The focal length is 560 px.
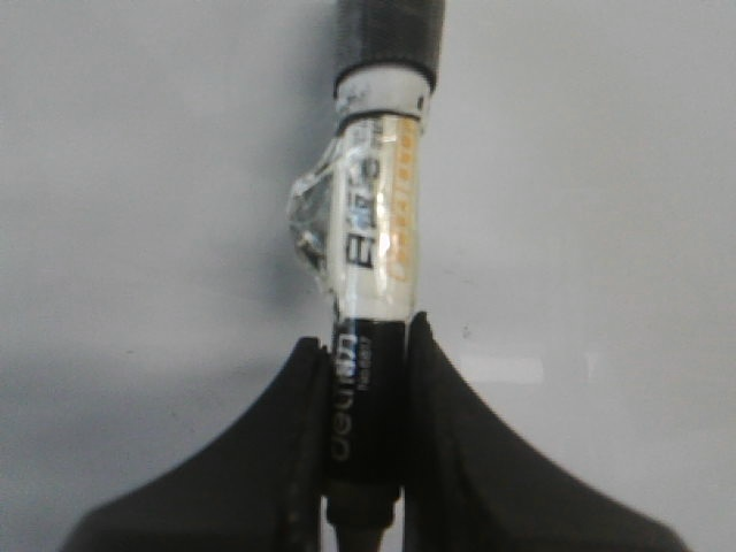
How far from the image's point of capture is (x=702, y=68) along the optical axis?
0.151m

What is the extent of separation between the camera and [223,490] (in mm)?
66

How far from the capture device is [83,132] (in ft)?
0.493

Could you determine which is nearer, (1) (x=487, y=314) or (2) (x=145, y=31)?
(2) (x=145, y=31)

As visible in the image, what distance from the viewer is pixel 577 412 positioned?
0.648 ft

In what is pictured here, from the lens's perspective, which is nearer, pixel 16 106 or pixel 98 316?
pixel 16 106

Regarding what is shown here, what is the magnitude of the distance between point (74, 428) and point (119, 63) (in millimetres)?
122

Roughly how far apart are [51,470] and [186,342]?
74mm

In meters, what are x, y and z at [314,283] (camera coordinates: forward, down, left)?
(0.173, 0.010, 0.017)

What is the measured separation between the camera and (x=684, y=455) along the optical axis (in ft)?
0.684

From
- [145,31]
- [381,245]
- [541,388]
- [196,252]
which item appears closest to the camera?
[381,245]

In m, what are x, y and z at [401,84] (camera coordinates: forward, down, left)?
(0.118, -0.035, -0.007)

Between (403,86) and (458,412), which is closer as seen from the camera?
(458,412)

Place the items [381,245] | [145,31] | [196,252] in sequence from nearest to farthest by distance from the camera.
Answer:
[381,245] → [145,31] → [196,252]

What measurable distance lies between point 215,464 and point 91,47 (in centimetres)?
11.5

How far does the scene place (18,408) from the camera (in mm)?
186

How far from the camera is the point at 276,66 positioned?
0.478 ft

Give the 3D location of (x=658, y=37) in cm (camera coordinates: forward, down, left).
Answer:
(14.7, -5.5, -7.5)

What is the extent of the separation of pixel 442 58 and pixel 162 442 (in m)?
0.154

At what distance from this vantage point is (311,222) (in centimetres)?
12.5

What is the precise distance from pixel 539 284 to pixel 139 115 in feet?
0.411

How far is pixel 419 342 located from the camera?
115 millimetres
